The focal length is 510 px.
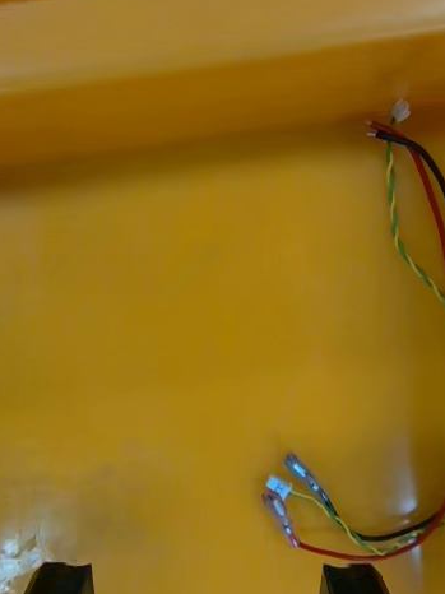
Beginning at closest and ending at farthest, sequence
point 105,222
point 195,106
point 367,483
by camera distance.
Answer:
point 195,106
point 105,222
point 367,483

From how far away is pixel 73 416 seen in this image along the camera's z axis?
174mm

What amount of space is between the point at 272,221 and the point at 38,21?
0.297 feet

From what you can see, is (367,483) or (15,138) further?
(367,483)

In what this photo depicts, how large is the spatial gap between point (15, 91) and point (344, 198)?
10.3 cm

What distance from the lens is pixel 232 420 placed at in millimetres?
176

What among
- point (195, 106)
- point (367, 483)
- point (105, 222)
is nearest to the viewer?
point (195, 106)

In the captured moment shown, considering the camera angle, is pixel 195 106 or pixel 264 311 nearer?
pixel 195 106

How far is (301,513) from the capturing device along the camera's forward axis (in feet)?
0.603

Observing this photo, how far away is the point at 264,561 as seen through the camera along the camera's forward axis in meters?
0.187

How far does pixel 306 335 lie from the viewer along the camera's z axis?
17.1 centimetres

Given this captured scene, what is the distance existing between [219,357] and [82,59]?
104 mm

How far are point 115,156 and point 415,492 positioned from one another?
0.521 ft

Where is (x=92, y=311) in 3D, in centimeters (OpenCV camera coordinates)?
(-4.3, 0.5, 16.7)

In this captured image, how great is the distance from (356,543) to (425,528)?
0.026 metres

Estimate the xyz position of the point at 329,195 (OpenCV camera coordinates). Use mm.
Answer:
(34, -32, 163)

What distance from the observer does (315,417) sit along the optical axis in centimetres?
17.7

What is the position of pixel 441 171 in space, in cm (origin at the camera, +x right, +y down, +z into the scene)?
(6.9, -3.9, 16.2)

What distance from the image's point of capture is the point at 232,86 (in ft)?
0.360

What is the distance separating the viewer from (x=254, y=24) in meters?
0.093

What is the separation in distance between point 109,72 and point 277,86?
3.9cm

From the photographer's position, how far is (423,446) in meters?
0.180

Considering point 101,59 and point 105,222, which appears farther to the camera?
point 105,222
